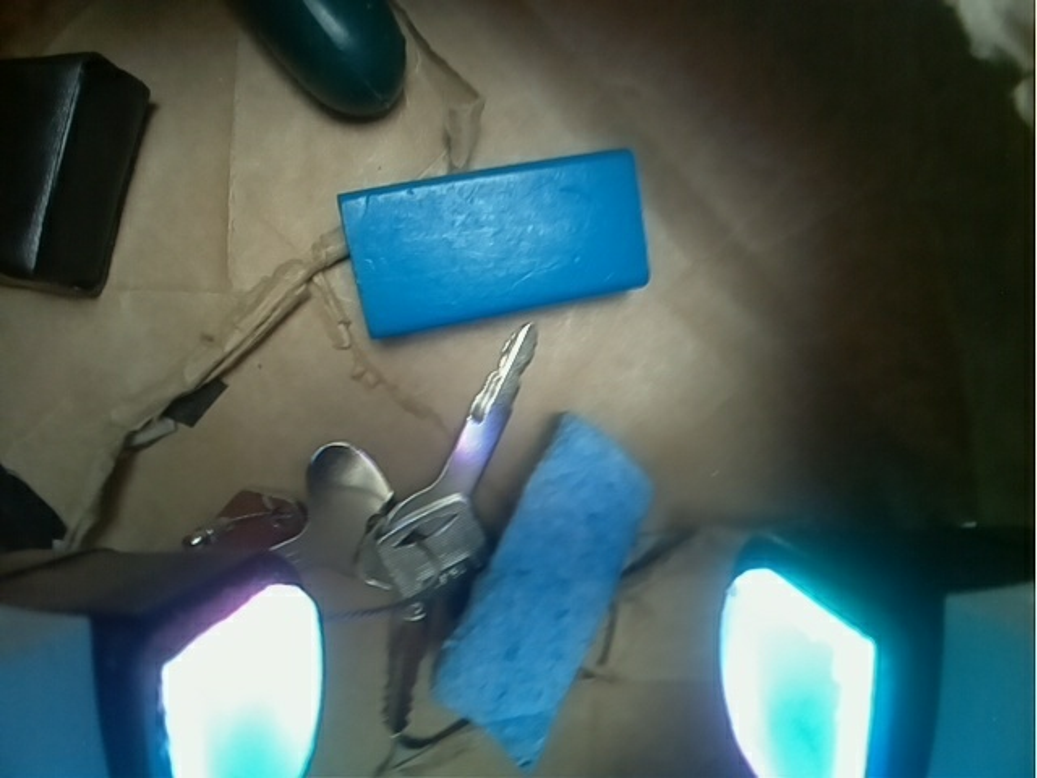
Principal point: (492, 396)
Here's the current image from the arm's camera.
Operator: In inches, what is the displacement from the camera's optical center to the blue sponge? Use the axes x right, y down, z forward.
Robot: 0.4, 1.7, 4.3
